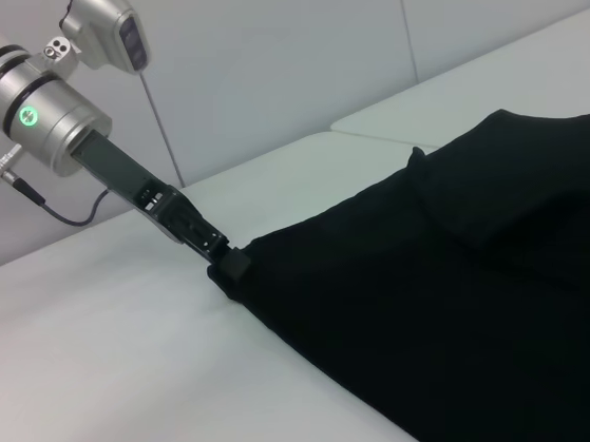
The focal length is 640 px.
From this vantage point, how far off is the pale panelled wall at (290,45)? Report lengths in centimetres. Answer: Roughly 84.3 centimetres from the viewpoint.
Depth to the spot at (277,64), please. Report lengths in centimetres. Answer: 83.8 centimetres.
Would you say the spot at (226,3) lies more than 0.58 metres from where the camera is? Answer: Yes
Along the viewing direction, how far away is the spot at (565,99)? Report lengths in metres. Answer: The spot at (565,99) sits about 0.695 metres away.
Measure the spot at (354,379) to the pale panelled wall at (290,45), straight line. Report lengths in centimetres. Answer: It's about 58.7 centimetres.
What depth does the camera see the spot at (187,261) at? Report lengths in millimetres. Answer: Somewhere near 583 millimetres.
